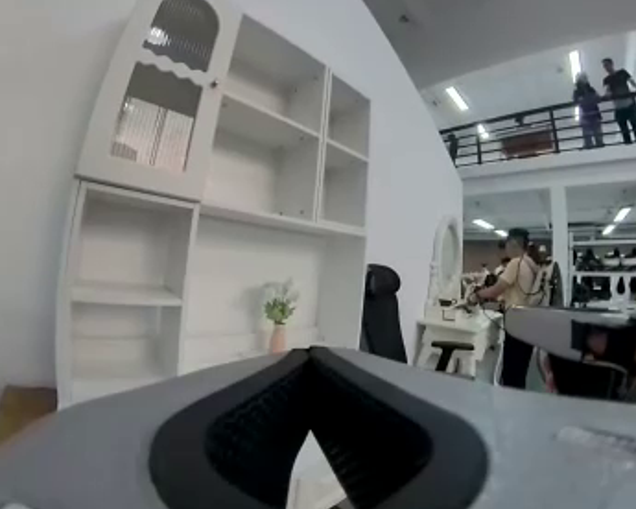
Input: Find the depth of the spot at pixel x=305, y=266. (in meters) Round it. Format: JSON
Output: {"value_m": 1.25}
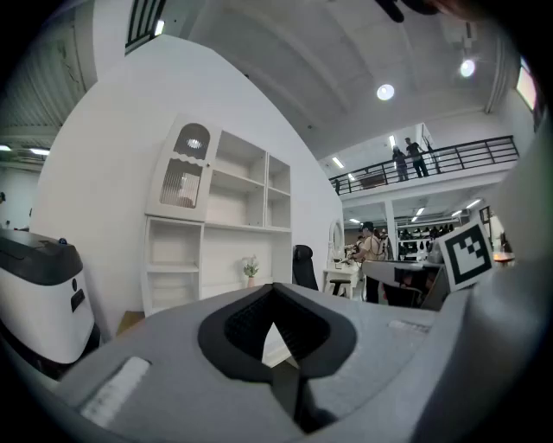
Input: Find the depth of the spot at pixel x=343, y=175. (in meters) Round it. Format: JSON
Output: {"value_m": 4.45}
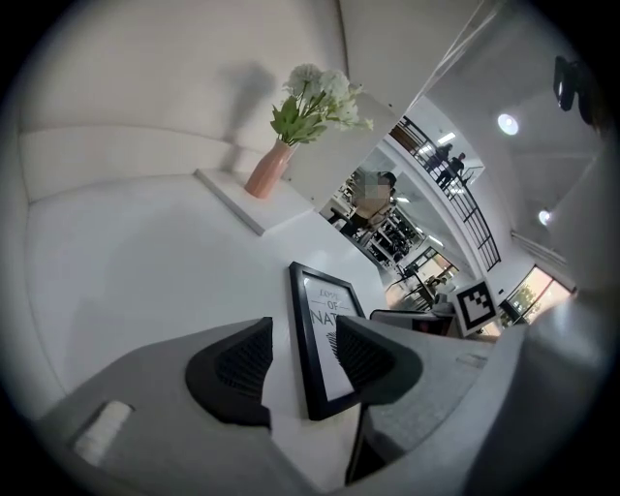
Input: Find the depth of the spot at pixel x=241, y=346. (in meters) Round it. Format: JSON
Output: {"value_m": 0.07}
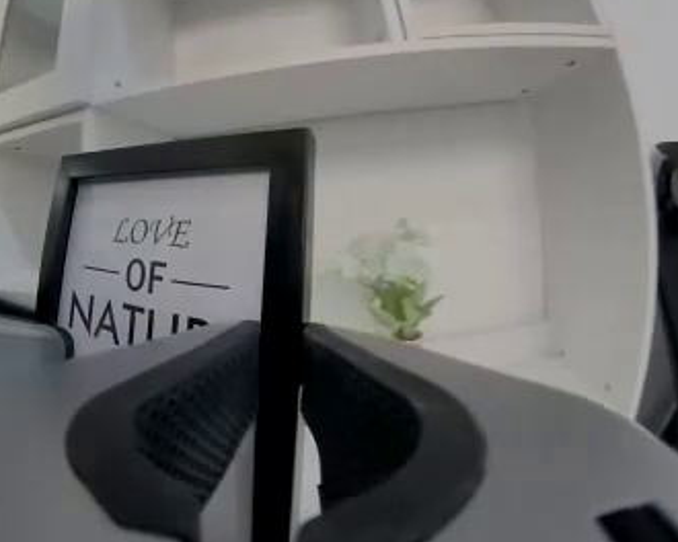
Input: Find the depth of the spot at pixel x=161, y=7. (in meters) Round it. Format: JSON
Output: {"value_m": 0.40}
